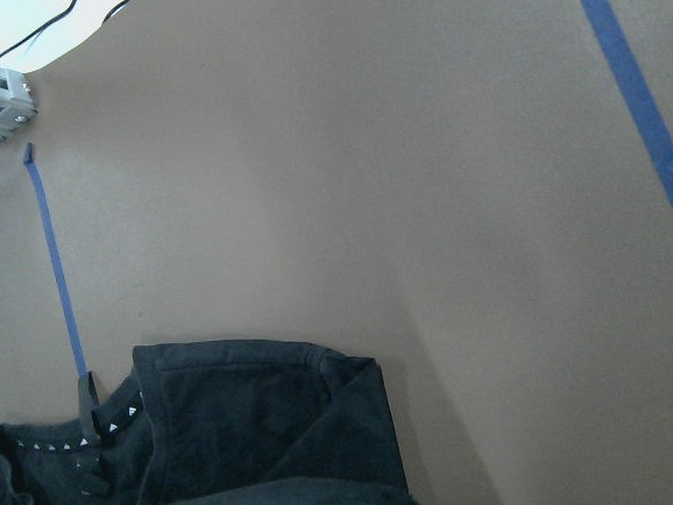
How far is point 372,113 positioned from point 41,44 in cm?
49.4

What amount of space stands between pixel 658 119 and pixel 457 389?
0.154 metres

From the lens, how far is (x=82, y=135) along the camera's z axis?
1.342ft

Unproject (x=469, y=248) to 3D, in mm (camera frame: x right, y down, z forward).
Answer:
(67, -2, 270)

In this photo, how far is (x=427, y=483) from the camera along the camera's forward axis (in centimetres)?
27.7

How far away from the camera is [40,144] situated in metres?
0.433

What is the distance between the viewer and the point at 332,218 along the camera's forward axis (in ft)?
1.007

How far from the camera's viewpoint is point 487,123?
268 mm

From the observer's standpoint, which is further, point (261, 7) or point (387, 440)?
point (261, 7)

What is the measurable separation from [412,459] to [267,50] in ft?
0.826

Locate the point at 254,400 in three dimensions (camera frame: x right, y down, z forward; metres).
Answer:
(-0.050, 0.090, 0.325)

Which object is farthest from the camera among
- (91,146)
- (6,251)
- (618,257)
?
(6,251)

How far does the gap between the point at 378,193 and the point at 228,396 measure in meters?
0.156

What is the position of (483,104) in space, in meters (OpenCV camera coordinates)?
(0.073, -0.074, 0.269)

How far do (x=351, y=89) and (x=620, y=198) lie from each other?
150 millimetres

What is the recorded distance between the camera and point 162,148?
370mm

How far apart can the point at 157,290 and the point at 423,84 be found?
220 mm

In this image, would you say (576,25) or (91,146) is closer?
(576,25)

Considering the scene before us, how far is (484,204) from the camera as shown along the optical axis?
26.8 cm

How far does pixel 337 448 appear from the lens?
0.293m

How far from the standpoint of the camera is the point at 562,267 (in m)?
0.250

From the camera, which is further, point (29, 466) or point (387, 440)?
point (29, 466)

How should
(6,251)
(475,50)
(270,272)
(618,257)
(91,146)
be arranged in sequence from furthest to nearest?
(6,251)
(91,146)
(270,272)
(475,50)
(618,257)
